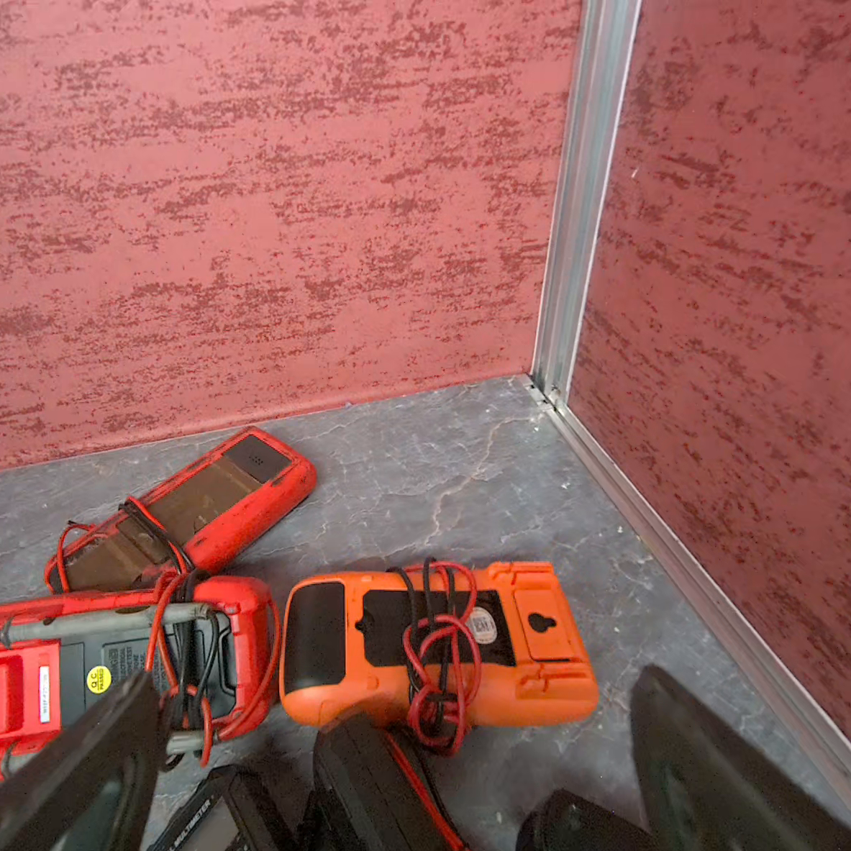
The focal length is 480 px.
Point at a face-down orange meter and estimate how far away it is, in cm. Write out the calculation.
Position in the image: (349, 613)
Edge pixels: (283, 644), (583, 644)
Size in pixels = 583 - 283 = 300 px
Actual size ≈ 16.8 cm
Depth = focal length · actual size / size in pixels = 480 · 16.8 / 300 = 26.9 cm
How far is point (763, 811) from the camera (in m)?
0.062
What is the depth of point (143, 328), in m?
0.451
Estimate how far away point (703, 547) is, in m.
0.396
